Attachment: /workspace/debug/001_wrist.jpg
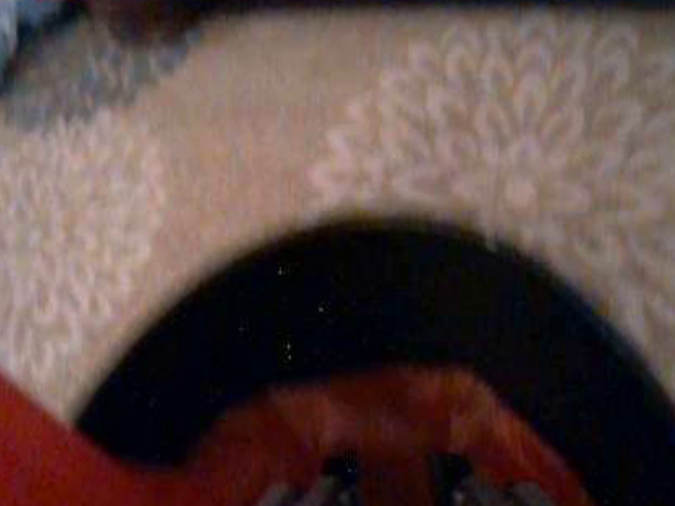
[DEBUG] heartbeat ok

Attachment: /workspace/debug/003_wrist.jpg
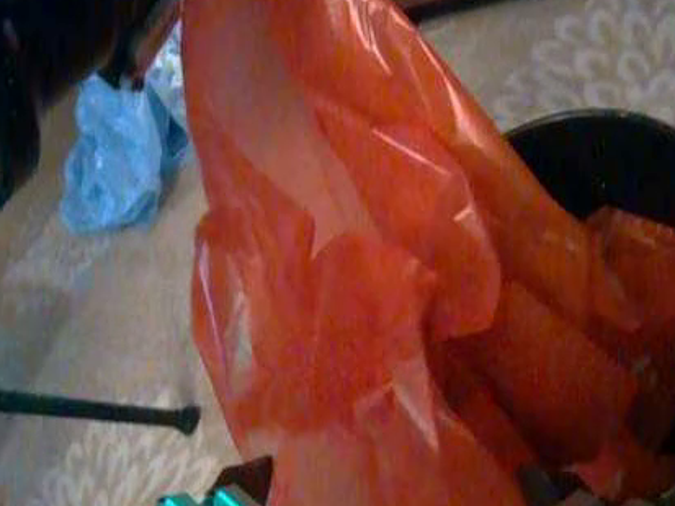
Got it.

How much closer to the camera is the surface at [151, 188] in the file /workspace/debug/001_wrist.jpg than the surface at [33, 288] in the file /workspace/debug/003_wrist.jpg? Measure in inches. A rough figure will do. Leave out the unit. 22
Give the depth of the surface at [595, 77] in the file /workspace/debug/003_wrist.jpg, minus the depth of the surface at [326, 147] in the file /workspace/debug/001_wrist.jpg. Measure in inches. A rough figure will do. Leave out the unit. 4
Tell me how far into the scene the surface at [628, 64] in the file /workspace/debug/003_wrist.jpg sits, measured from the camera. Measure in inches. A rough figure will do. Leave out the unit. 27
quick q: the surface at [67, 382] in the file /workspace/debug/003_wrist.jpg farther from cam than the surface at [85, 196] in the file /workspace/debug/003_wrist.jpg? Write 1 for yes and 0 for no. 0
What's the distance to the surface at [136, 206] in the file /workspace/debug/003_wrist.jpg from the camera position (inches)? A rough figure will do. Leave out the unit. 42
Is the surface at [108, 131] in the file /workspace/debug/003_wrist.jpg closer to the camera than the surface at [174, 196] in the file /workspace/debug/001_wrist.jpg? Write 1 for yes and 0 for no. 0
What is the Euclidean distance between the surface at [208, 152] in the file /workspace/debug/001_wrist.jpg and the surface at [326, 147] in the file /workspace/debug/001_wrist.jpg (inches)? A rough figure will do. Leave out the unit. 6
